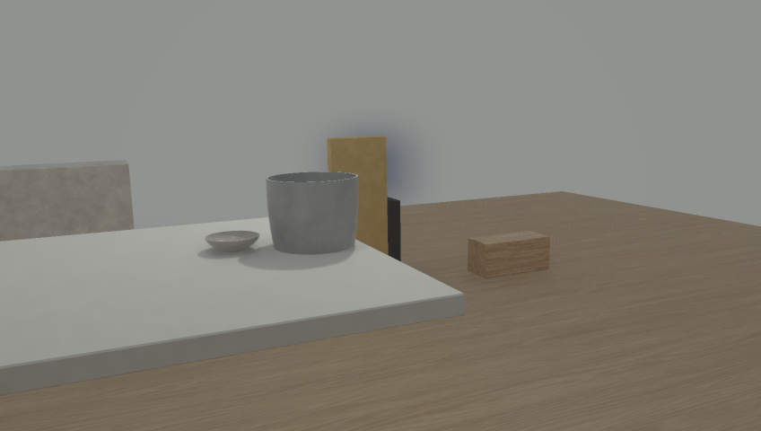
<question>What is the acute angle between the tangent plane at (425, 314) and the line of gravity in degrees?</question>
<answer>about 0°</answer>
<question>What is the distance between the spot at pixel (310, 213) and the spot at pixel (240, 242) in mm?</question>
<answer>about 130 mm</answer>
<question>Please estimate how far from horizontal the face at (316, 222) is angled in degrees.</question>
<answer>about 86°</answer>
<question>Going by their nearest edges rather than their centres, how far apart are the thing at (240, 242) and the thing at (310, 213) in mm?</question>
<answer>about 19 mm</answer>
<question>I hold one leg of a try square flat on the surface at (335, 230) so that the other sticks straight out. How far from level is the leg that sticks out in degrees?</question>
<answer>about 6°</answer>
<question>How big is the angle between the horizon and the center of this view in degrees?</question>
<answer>about 10°</answer>
